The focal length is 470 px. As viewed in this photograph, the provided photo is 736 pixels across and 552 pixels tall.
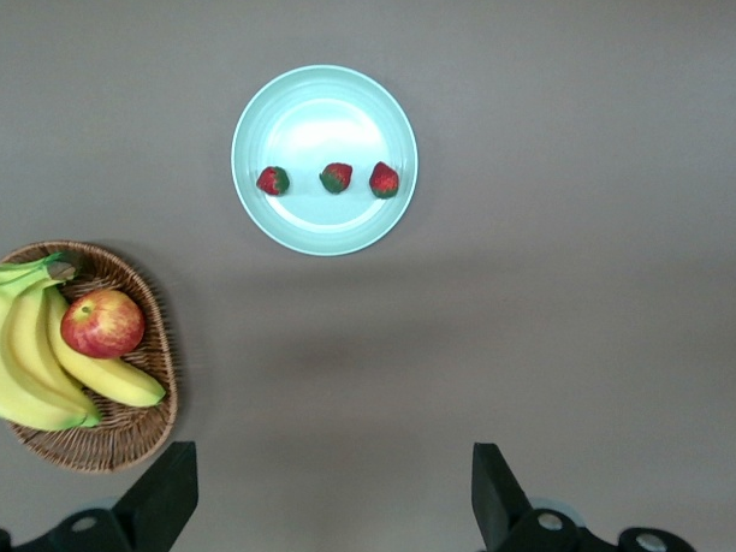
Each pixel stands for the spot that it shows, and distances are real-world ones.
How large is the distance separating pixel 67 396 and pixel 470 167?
513 mm

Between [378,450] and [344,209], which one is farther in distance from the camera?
[378,450]

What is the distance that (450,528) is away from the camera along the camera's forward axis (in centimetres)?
61.7

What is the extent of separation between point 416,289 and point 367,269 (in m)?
0.063

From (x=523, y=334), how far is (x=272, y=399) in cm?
31.8

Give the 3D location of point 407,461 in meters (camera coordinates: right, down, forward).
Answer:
(0.050, 0.237, 0.596)

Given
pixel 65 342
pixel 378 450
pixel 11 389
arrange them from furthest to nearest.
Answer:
pixel 378 450 → pixel 65 342 → pixel 11 389

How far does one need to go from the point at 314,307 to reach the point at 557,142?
336 mm

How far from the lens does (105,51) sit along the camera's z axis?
49.3cm

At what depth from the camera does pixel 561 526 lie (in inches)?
3.98

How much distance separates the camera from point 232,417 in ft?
1.897

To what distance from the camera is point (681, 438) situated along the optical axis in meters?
0.598

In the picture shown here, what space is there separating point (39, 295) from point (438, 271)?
1.400ft

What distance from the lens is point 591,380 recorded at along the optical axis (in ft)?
1.905

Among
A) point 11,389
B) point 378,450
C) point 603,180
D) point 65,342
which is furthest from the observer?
point 378,450

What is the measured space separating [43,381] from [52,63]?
34.0 cm

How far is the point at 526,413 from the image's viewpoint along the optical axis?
23.08 inches

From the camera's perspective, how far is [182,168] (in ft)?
1.703

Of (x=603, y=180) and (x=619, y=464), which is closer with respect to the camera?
(x=603, y=180)

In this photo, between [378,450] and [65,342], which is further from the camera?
[378,450]

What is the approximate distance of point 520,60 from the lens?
506 millimetres

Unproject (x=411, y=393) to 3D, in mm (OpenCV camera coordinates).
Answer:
(54, 146, 577)

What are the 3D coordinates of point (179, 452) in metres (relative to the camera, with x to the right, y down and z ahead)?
(-0.057, 0.053, 0.139)
